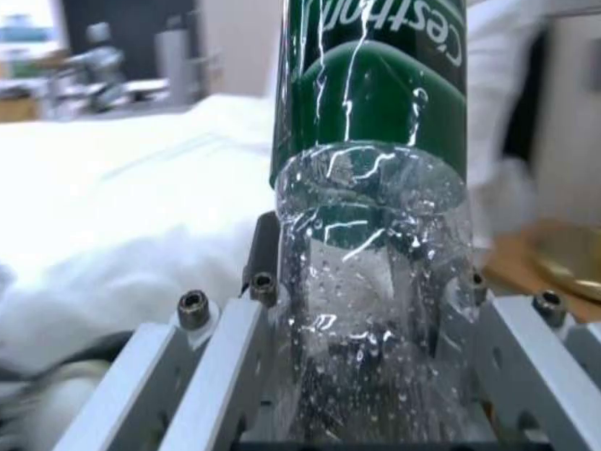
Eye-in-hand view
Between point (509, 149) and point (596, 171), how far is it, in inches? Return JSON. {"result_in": 7.7}
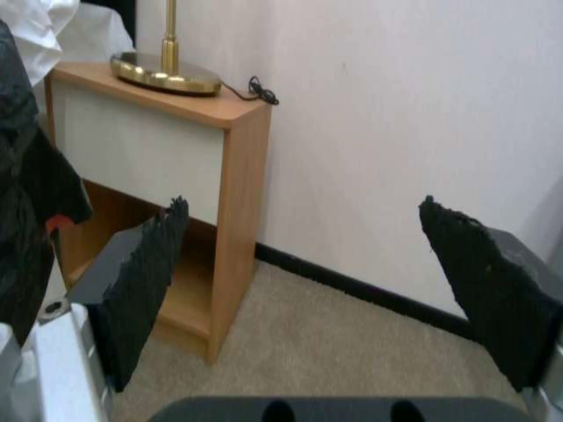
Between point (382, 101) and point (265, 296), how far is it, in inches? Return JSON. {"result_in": 21.5}
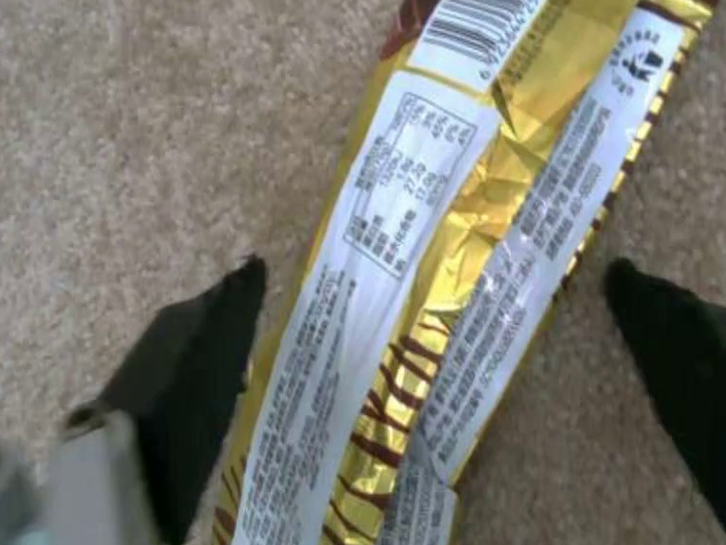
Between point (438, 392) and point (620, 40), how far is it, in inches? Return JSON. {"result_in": 3.2}
